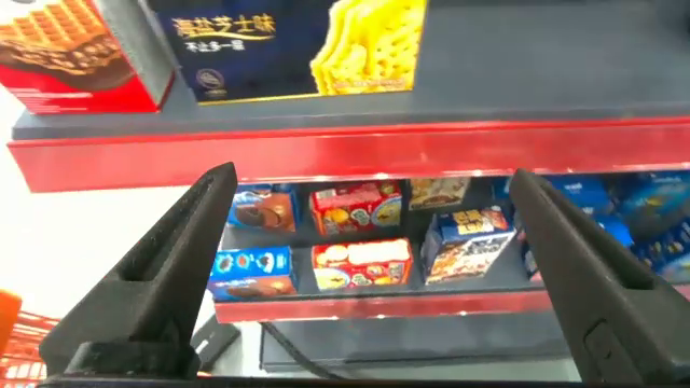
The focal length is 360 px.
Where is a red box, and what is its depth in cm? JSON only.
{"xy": [358, 206], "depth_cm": 56.9}
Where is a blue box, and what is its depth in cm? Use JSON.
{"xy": [252, 274], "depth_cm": 52.3}
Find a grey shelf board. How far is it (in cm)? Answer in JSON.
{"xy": [530, 59], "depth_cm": 28.0}
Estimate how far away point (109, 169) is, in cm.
25.1
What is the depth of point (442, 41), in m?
0.29
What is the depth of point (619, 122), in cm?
24.8
